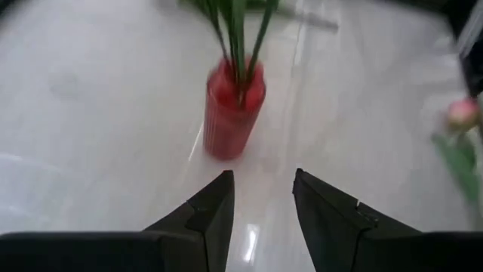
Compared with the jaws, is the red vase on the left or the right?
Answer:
left
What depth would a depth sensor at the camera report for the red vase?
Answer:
0.22 m
